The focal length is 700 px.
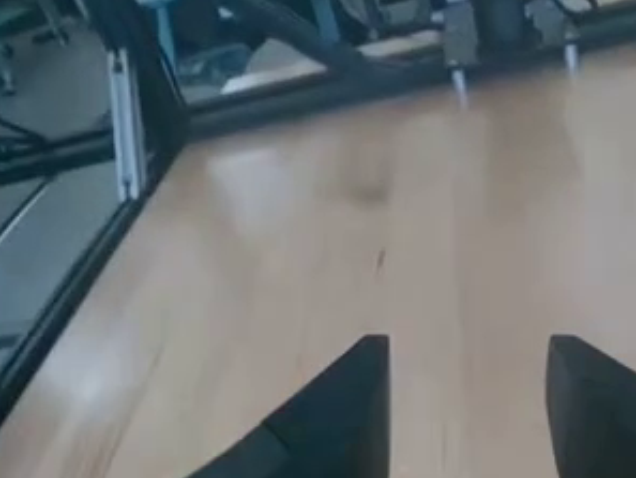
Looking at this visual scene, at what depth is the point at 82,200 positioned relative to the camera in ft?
2.36

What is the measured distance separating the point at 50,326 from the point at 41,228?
2.58 metres

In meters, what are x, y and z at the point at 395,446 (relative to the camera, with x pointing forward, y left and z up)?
(0.318, -0.036, -0.097)

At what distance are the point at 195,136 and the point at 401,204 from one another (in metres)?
0.33

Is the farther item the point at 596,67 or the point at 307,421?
the point at 596,67

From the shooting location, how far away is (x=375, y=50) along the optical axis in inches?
30.96

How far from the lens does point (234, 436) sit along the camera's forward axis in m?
0.36

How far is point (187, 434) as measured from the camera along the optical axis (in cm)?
37.4

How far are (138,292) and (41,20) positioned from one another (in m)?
4.12

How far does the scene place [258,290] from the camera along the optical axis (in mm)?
475

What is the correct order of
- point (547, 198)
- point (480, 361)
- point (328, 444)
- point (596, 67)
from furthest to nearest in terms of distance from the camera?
1. point (596, 67)
2. point (547, 198)
3. point (480, 361)
4. point (328, 444)

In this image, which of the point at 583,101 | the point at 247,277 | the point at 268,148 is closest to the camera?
the point at 247,277

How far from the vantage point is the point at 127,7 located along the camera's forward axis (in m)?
0.71

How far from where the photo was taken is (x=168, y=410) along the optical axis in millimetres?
397

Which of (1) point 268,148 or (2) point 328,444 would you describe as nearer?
(2) point 328,444

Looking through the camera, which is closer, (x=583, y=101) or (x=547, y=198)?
(x=547, y=198)

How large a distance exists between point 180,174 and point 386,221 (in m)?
0.29

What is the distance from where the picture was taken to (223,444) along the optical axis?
35.8 centimetres

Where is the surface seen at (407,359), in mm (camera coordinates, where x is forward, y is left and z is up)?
(368, -49, -64)

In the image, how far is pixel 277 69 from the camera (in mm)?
818

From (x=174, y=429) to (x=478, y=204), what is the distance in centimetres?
24.8

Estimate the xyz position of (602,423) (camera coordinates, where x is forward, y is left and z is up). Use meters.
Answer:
(0.082, -0.036, -0.023)

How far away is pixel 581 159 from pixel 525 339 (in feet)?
0.65
